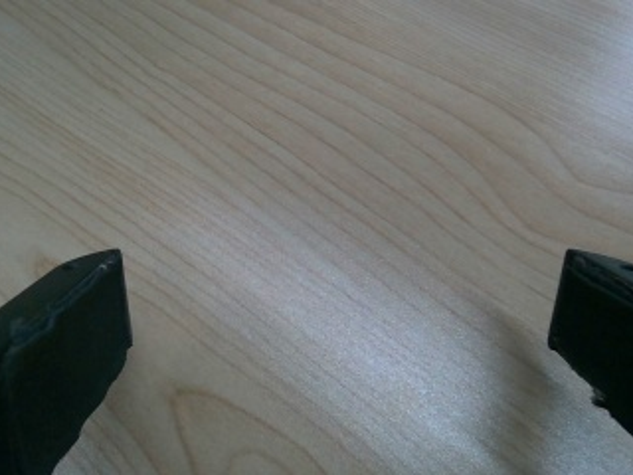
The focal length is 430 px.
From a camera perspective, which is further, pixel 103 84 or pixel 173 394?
pixel 103 84

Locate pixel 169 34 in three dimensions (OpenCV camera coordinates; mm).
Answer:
(-59, -81, 169)

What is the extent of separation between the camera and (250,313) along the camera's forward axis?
0.11 meters

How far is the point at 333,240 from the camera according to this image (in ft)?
0.40

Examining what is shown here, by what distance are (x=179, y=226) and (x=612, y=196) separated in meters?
0.13

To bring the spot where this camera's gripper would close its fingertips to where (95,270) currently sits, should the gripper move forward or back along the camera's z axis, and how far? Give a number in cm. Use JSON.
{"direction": "back", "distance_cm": 3.5}

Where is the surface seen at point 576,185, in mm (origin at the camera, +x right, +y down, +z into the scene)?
(78, -16, 131)

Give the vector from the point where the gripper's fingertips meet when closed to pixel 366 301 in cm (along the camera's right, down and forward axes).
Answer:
(0.9, 1.0, 0.1)

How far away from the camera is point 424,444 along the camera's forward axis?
9.7 centimetres

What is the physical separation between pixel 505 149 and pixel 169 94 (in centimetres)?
11.6

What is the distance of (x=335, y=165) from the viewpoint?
136mm

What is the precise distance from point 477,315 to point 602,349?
4.4cm

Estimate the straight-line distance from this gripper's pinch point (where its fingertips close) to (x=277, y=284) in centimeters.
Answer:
1.6

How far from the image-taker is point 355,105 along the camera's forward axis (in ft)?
0.49

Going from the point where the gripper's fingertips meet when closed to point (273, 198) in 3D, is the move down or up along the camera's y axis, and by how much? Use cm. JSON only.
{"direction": "up", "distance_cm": 1.8}

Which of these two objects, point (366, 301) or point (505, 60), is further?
point (505, 60)

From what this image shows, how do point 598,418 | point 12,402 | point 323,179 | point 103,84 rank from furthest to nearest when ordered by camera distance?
point 103,84 > point 323,179 > point 598,418 > point 12,402

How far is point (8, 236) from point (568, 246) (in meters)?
0.16

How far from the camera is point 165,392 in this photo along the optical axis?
0.10 m

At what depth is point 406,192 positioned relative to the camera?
13.0 cm

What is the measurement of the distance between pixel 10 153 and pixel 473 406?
159 millimetres

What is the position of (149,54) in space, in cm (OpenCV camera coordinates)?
(-6.5, -7.1, 16.3)

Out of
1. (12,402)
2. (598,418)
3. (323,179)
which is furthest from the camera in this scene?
(323,179)

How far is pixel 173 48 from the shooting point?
165 mm

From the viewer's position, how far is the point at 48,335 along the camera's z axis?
0.205 ft

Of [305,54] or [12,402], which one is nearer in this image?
[12,402]
